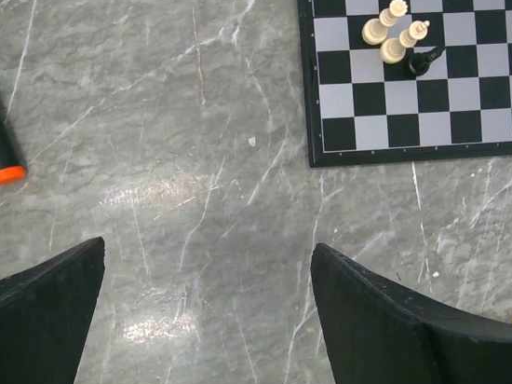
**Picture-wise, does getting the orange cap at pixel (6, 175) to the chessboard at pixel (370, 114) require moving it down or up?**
Up

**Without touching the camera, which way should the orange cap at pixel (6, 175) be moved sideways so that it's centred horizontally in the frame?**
Right

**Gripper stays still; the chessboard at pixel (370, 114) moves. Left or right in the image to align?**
Left

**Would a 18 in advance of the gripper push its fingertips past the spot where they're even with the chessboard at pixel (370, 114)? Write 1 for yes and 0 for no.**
1

